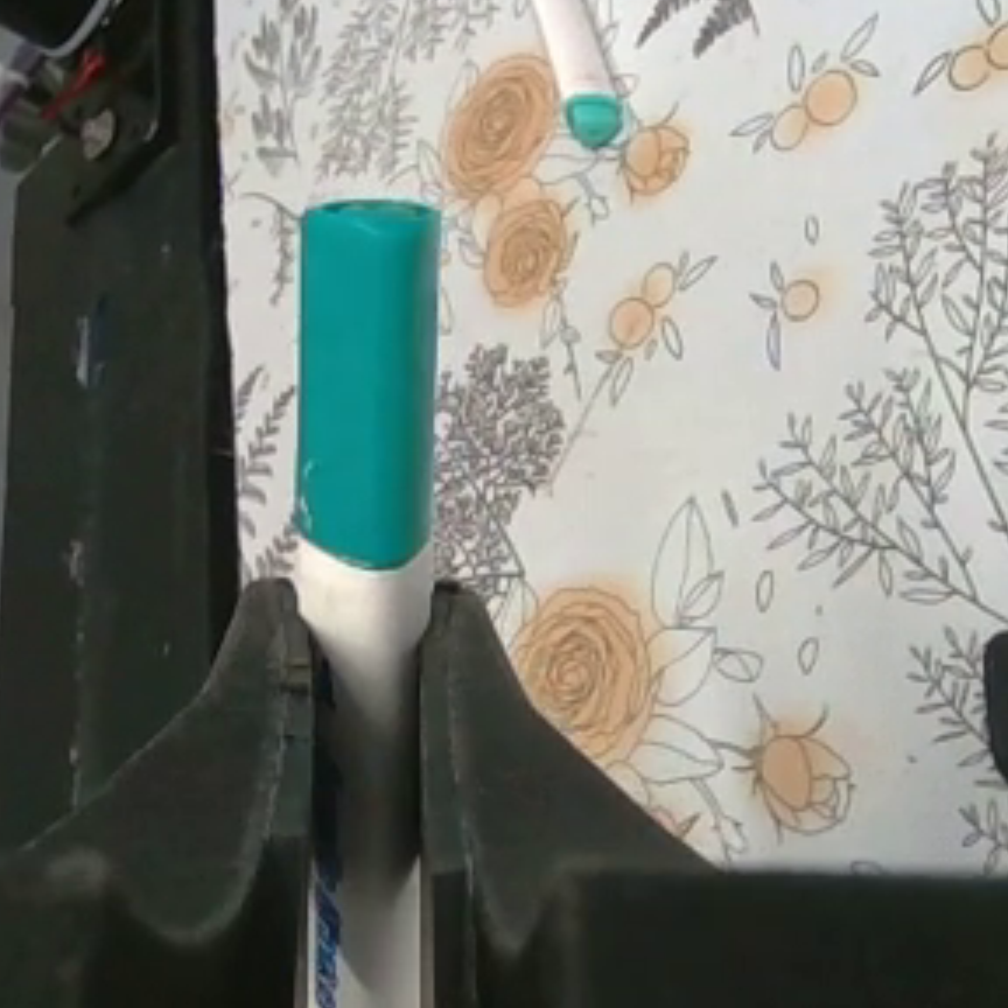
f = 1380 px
**How long is it, the teal cap at (365,250)? Use cm.**
3 cm

**will need to grip the teal cap at (365,250), how wide is it
Use cm.**
1 cm

**Give me the depth of the teal cap at (365,250). Use cm.**
12 cm

